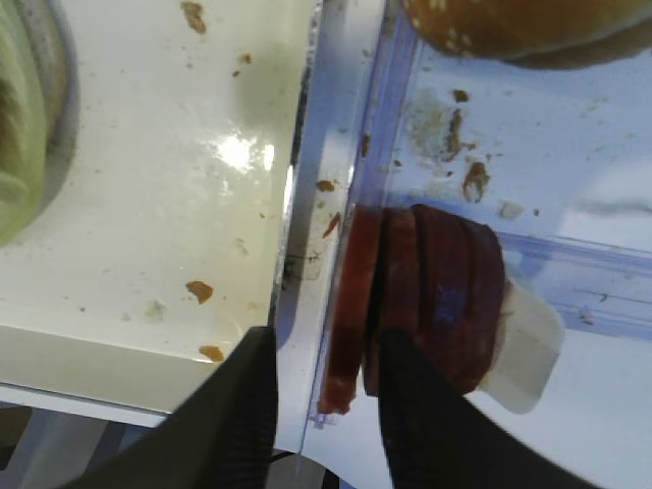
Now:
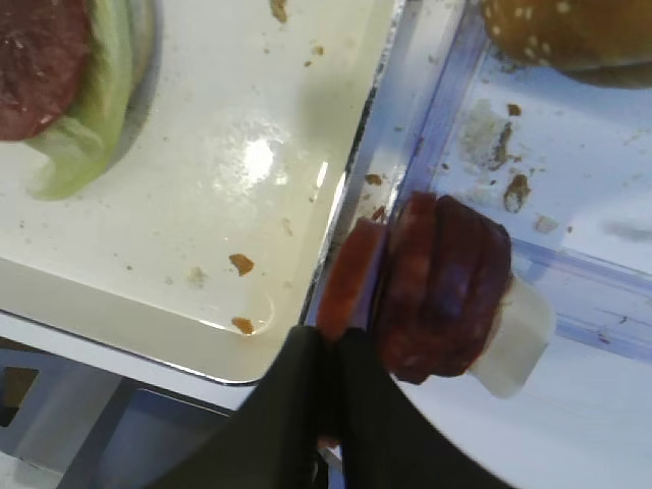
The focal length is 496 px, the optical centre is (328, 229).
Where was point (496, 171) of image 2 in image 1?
[451, 162]
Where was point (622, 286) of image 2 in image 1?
[598, 264]
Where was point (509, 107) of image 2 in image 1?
[455, 93]
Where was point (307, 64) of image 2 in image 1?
[235, 74]
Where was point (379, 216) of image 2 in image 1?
[336, 223]
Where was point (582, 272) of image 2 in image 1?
[554, 255]
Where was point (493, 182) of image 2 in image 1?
[449, 174]
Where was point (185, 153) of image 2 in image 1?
[122, 183]
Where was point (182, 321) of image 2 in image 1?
[149, 357]
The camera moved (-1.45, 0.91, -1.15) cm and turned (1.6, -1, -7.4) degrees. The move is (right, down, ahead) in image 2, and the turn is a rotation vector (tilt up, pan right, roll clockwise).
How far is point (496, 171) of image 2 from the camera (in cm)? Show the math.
Match in image 1: (451, 162)
Lens distortion: small
Without the rotation = (451, 162) rotated by (-1.6, 1, 7.4) degrees = (467, 193)
Shift in x = 467 - 496 = -29 px
Pixels from centre = 467 - 328 = 139 px
Depth = (focal length * move right - pixels from centre * move ahead) / shift = (496 * (-1.45) - 139 * (-1.15)) / (-29) = (-719.2 - (-159.85)) / (-29) = -559.35 / (-29) = 19.3 cm
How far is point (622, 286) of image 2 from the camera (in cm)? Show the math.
Match in image 1: (598, 264)
Lens distortion: small
Without the rotation = (598, 264) rotated by (-1.6, 1, 7.4) degrees = (602, 314)
Shift in y = 314 - 286 = 28 px
Pixels from centre = 314 - 229 = 85 px
Depth = (focal length * move down - pixels from centre * move ahead) / shift = (496 * 0.91 - 85 * (-1.15)) / 28 = (451.36 - (-97.75)) / 28 = 549.11 / 28 = 19.6 cm
